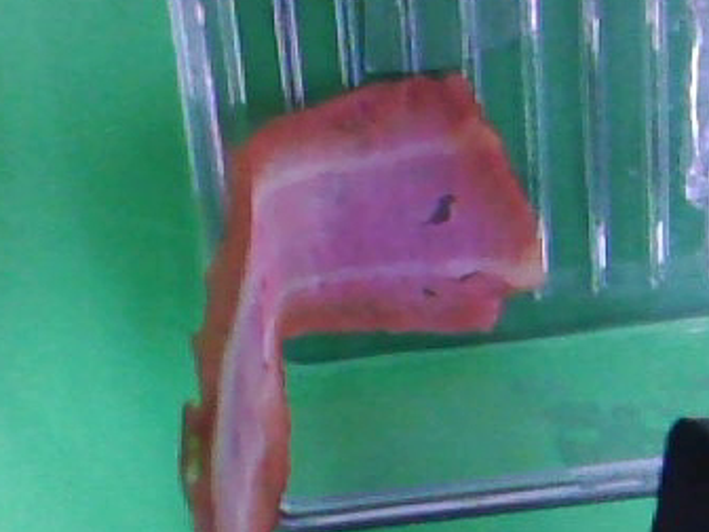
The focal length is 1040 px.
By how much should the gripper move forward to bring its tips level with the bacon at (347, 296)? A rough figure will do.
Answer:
Roughly 8cm.
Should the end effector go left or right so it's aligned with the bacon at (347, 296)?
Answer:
Right.
